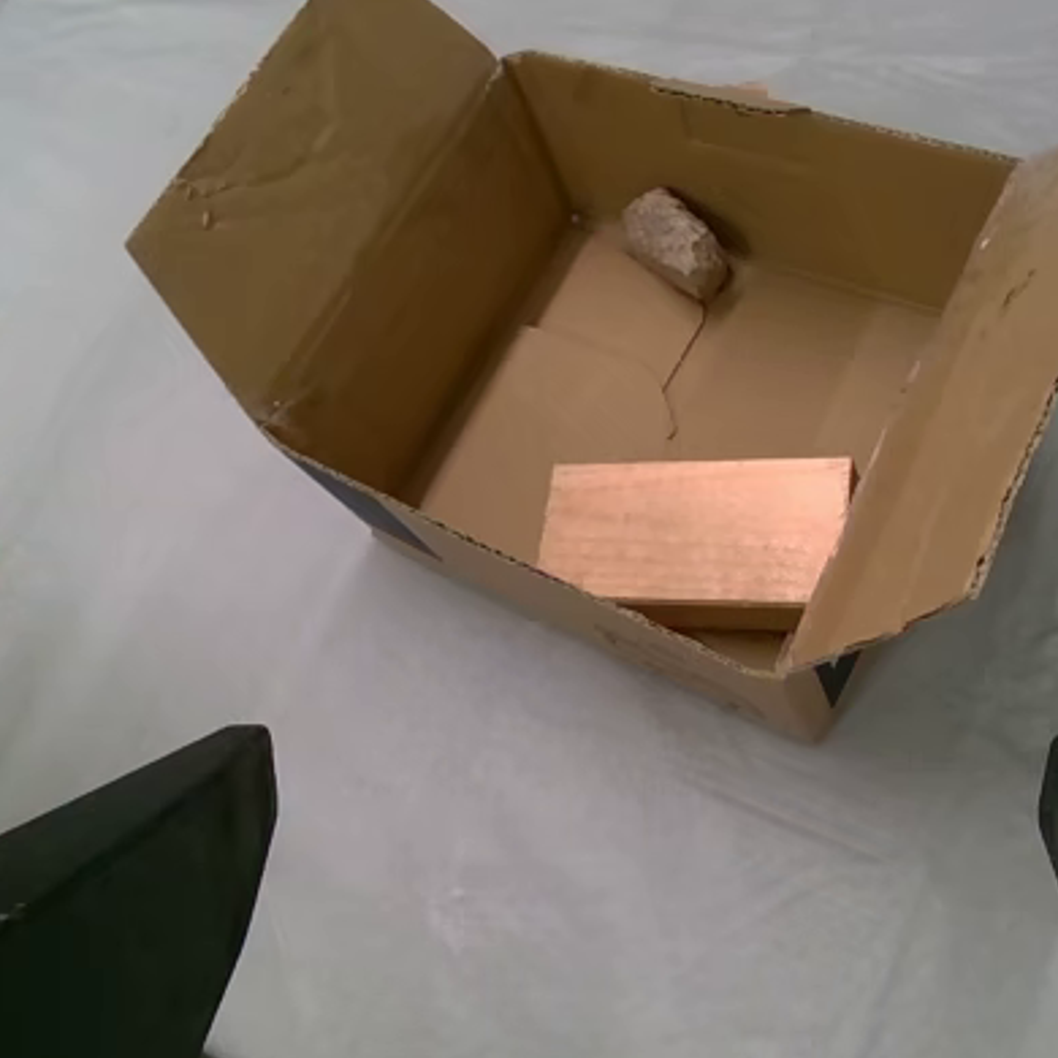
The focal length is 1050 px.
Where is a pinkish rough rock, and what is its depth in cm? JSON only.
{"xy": [668, 237], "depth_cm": 48.3}
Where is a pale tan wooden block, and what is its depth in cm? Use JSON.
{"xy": [698, 543], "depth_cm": 41.5}
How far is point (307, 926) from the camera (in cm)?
45.6
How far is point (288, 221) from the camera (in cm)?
41.3
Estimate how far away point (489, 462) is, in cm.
50.5
